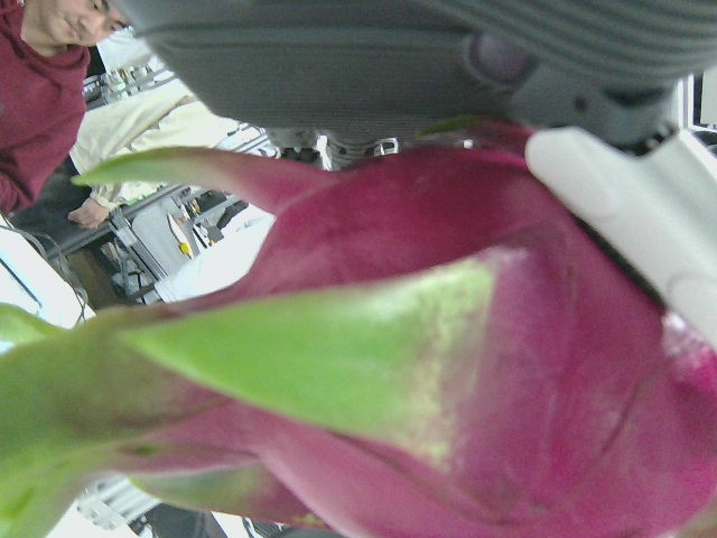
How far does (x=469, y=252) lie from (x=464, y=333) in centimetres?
1.4

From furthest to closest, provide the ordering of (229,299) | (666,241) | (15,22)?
(15,22) → (229,299) → (666,241)

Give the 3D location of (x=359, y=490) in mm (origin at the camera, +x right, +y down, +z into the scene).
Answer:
(0, 40, 93)

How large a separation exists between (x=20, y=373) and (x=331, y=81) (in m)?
0.076

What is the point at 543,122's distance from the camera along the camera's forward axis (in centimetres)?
9.0

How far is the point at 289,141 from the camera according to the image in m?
0.137

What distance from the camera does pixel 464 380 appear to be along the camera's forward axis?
0.087m

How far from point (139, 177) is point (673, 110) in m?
0.134

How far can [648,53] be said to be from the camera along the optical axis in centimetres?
7.4

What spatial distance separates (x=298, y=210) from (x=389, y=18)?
0.124 feet

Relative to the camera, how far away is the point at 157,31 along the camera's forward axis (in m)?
0.090

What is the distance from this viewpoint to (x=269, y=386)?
3.28 inches

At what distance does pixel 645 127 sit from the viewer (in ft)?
0.269

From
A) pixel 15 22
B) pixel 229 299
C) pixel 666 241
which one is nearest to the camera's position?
pixel 666 241

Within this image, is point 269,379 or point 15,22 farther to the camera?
point 15,22

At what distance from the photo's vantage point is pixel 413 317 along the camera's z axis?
3.34 inches

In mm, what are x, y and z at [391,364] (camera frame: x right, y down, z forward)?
(5, 16, 85)

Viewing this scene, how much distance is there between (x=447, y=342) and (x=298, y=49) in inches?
2.16

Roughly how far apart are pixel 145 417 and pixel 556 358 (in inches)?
2.84

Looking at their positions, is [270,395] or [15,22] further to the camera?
[15,22]

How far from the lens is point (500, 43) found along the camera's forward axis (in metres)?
0.081

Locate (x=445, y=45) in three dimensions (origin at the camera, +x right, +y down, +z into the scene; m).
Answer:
(0.014, -0.036, 0.083)
